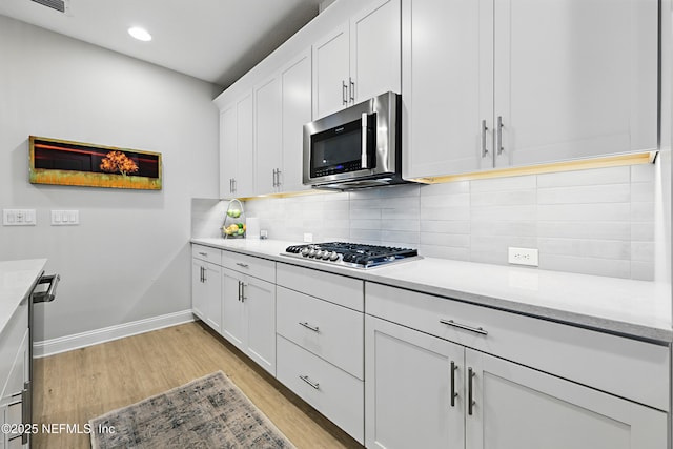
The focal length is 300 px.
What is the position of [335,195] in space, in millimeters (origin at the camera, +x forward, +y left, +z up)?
(2514, 4, 246)

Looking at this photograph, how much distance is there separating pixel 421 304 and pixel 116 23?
3.16m

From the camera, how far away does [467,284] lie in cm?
112

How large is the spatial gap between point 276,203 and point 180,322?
5.53 feet

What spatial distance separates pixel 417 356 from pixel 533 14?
4.64 feet

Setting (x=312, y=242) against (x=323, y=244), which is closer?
(x=323, y=244)

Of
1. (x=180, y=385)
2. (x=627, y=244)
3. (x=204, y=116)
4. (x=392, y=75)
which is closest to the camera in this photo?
(x=627, y=244)

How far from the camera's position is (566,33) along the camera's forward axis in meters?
1.10

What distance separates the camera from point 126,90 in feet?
9.71

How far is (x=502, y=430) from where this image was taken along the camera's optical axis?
0.97 m

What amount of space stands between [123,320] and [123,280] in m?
0.40

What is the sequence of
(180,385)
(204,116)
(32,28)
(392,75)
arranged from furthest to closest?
(204,116) → (32,28) → (180,385) → (392,75)

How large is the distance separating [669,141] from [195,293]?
365 cm

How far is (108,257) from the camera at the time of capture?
2.88 metres

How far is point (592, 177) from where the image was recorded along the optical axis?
1.29 m

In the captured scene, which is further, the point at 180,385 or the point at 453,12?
the point at 180,385

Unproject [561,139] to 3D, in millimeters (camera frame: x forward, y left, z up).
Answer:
(1118, -834, 316)

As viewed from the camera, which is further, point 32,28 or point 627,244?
point 32,28

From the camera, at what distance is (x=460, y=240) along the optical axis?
1.74 metres

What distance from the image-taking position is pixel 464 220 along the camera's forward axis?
67.6 inches

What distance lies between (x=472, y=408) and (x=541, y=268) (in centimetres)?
77

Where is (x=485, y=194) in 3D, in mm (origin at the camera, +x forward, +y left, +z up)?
(1631, -806, 165)

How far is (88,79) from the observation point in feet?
9.05
